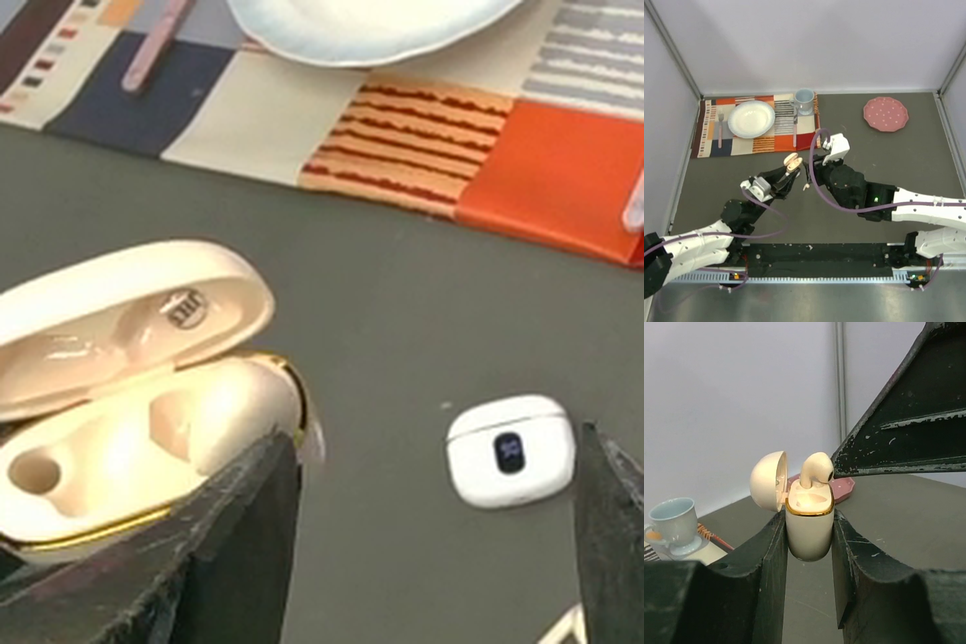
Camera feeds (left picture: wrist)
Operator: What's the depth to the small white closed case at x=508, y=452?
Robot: 412 mm
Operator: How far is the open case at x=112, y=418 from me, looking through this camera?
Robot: 168 mm
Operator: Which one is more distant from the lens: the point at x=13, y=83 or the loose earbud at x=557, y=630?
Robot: the point at x=13, y=83
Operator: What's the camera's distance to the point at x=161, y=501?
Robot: 159 mm
